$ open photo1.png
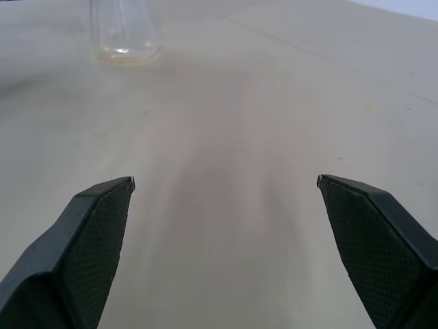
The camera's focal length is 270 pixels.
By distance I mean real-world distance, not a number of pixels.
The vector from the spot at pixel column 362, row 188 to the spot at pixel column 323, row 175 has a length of 25 mm.
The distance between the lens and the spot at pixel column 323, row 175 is 103 mm.
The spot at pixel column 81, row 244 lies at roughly 61 mm from the camera.
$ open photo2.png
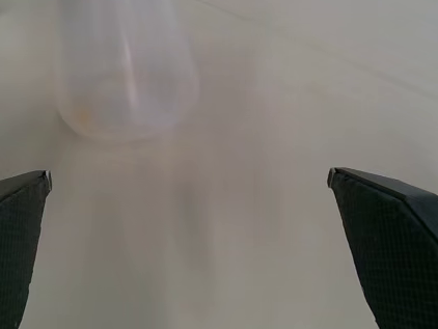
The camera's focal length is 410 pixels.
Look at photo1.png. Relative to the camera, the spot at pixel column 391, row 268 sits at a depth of 63 mm.
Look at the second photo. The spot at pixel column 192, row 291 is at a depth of 217 mm.
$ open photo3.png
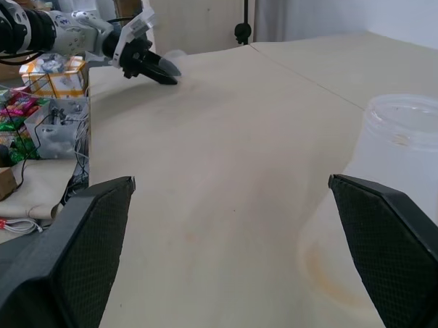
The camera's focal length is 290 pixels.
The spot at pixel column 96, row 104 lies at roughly 471 mm from the camera.
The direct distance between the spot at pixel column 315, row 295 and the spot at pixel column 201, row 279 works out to 83 mm.
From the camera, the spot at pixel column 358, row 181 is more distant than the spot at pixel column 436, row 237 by 28 mm.
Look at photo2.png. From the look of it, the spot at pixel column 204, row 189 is 271 mm from the camera.
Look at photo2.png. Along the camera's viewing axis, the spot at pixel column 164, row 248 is 235 mm out.
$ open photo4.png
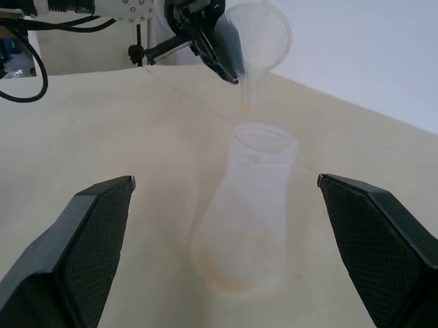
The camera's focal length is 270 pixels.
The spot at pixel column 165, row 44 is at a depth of 239 mm.
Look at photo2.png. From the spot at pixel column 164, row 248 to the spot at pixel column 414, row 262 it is 178 mm.
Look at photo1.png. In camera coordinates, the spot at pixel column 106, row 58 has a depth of 295 mm.
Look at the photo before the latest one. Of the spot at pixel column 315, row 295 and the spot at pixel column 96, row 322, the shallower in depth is the spot at pixel column 96, row 322.
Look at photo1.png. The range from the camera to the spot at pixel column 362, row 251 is 74 mm.
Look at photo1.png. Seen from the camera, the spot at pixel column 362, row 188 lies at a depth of 78 mm.
